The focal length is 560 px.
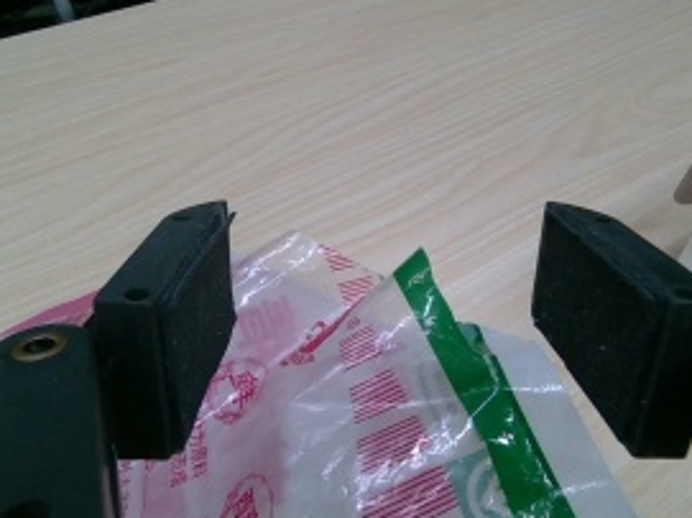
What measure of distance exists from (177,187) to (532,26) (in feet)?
1.025

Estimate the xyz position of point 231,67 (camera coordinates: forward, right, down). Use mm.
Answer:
(401, -84, -140)

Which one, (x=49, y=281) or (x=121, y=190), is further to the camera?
(x=121, y=190)

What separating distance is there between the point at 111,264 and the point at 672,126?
34.2 cm

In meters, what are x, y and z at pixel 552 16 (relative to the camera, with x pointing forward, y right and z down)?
(0.452, 0.172, -0.202)

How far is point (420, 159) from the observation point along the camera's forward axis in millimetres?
325

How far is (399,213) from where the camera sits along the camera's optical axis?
0.295 meters

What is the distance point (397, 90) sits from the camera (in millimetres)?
377

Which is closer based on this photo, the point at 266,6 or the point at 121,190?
the point at 121,190

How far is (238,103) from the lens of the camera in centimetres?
36.8

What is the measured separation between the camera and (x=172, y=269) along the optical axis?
81mm

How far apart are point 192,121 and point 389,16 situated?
201mm

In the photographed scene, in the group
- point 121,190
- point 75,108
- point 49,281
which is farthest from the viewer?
point 75,108

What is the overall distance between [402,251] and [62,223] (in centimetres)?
18.0

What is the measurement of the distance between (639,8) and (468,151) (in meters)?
0.265

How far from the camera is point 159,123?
35.4 cm

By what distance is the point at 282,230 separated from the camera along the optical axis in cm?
28.7

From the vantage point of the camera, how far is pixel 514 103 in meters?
0.365

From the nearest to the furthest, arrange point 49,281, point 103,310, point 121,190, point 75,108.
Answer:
point 103,310, point 49,281, point 121,190, point 75,108

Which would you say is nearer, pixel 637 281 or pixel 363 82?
pixel 637 281

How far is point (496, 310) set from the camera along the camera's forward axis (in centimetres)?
25.2

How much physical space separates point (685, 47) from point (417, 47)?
0.205 metres

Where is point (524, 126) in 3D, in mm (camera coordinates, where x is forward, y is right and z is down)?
(347, 113, -84)
